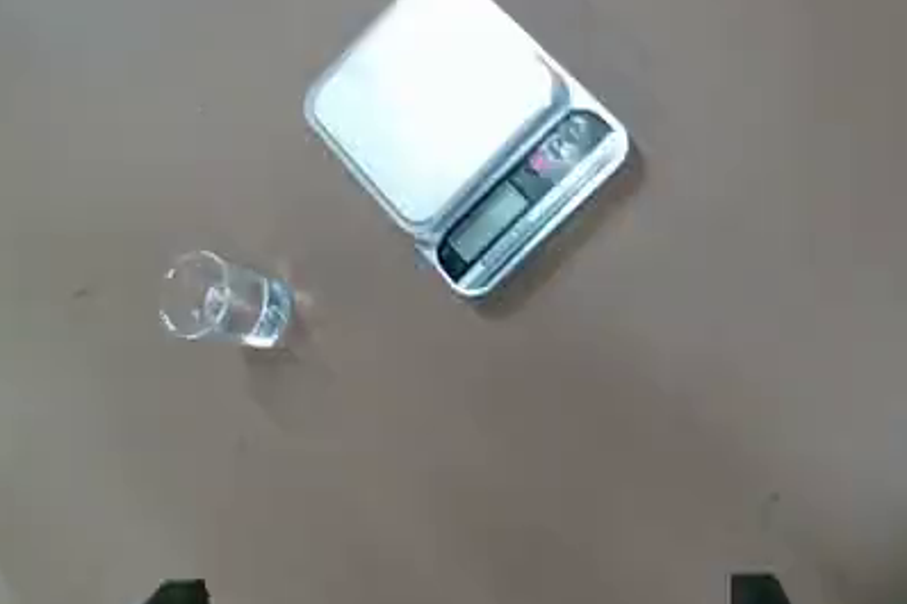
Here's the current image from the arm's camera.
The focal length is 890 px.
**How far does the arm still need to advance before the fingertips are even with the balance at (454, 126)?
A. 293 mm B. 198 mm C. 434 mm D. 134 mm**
C.

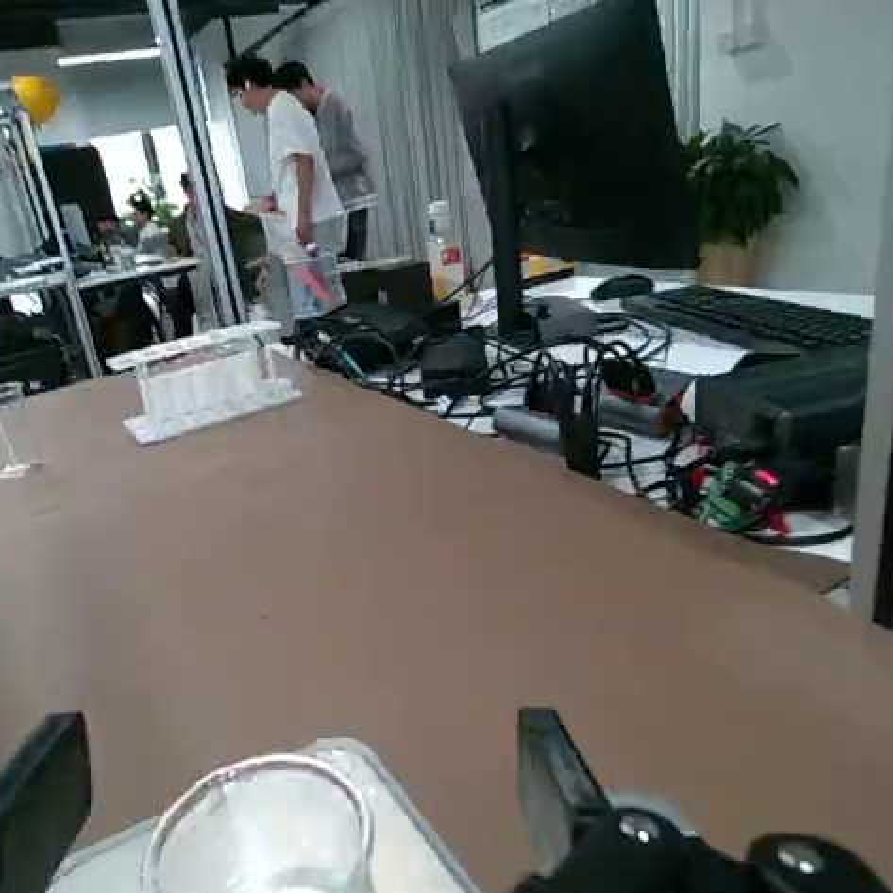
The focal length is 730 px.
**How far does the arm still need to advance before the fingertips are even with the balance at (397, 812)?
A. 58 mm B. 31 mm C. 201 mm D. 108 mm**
D.

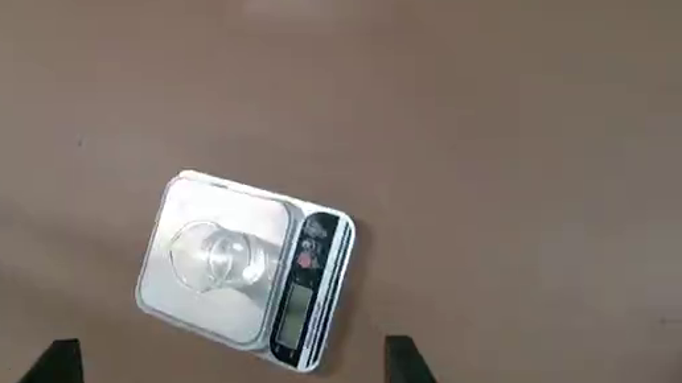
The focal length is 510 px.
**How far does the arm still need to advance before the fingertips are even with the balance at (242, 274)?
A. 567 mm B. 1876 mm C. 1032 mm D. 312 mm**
D.

